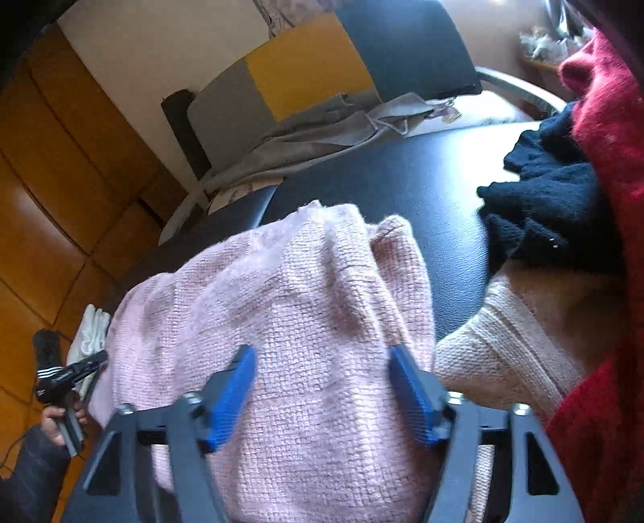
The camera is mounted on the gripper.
Q1. i need the depth for the surface at x=236, y=126
Options: 0.811 m | 0.298 m | 0.181 m | 0.492 m
A1. 0.811 m

Q2. How far is the surface at x=239, y=297 from me, looking through this camera?
Options: 0.526 m | 0.300 m | 0.924 m | 0.171 m
A2. 0.171 m

Q3. Quick sanity check: the surface at x=294, y=134 more than 0.3 m out from the camera?
Options: Yes | No
A3. Yes

Q4. I'd like the distance from the camera to the surface at x=477, y=330.
Options: 0.065 m | 0.103 m | 0.162 m
A4. 0.103 m

Q5. Estimate how far from the lens the surface at x=357, y=81 is.
Options: 2.544 m | 0.985 m | 0.613 m | 1.583 m
A5. 0.613 m

Q6. What's the z-distance of the surface at x=478, y=115 from the camera?
Options: 0.715 m | 0.425 m
A6. 0.425 m

Q7. The surface at x=212, y=223 is less than 1 m from camera, true?
Options: Yes | No
A7. Yes

